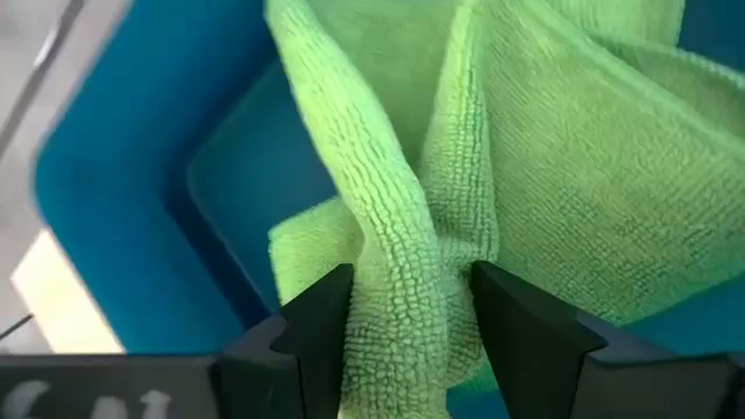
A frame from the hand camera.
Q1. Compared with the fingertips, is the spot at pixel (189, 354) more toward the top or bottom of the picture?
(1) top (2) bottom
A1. (2) bottom

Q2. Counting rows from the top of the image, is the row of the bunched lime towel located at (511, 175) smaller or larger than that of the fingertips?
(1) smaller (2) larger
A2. (1) smaller

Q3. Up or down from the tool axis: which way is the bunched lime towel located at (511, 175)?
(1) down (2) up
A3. (2) up

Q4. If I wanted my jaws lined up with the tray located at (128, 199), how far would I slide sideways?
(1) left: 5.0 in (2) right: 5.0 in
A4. (1) left: 5.0 in

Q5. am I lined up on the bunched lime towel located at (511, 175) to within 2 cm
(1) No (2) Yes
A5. (1) No

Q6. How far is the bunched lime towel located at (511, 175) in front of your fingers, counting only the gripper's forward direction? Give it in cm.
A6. 2.0 cm

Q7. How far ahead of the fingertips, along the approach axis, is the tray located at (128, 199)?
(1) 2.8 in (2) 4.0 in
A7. (1) 2.8 in

